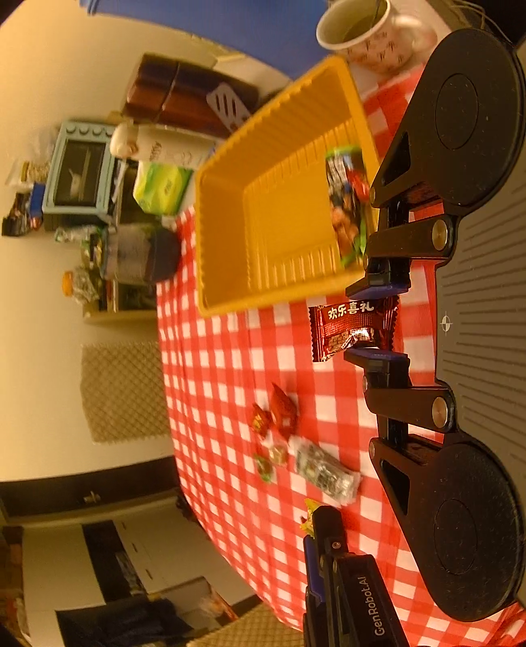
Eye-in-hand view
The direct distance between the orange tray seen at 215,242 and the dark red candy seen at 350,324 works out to 29.2 cm.
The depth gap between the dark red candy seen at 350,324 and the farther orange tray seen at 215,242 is 24.3 cm.
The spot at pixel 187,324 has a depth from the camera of 56.2 cm.
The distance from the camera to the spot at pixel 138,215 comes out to 112.6 cm.
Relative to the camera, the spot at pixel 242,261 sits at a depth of 39.8 cm.
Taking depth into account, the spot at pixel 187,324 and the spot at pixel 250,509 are 35.6 cm apart.
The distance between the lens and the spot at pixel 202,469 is 56.7 cm.
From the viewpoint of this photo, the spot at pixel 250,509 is 43.9 cm away.
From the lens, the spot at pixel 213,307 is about 35.0 cm away.
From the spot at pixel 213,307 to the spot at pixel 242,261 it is 8.5 cm.
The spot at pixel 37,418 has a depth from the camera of 102.1 cm.
